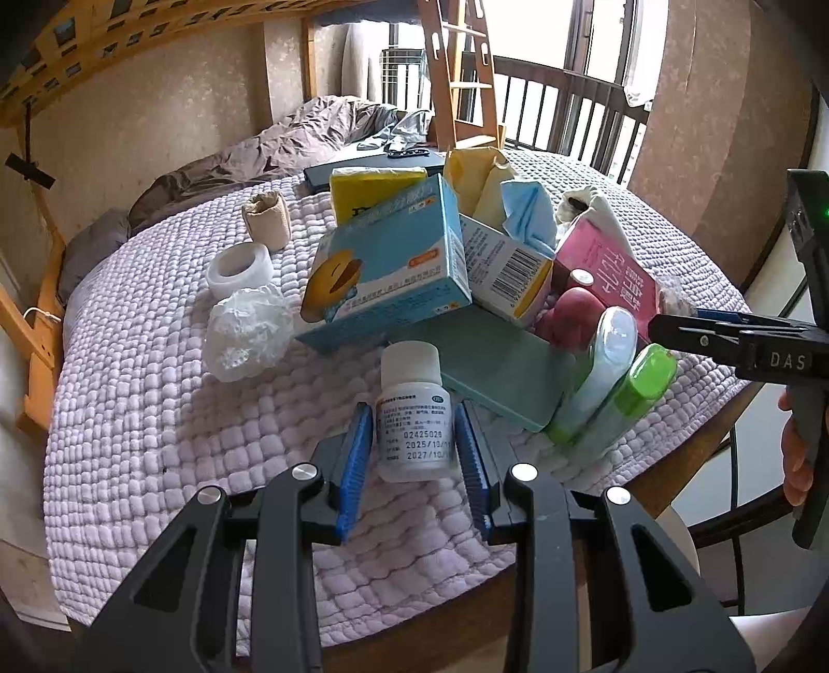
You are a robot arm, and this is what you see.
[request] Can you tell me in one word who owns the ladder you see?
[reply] Unknown
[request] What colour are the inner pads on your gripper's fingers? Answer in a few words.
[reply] Blue
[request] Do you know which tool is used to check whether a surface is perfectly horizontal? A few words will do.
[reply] A spirit level
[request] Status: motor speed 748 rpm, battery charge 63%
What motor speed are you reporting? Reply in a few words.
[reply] 748 rpm
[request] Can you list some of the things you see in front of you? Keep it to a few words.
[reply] Bottle, boxes, tape roll, crumpled plastic, ladder
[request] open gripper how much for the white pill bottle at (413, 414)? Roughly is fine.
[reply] Maybe 3 cm.
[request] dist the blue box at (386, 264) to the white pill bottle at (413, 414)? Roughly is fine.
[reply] It's about 7 cm.
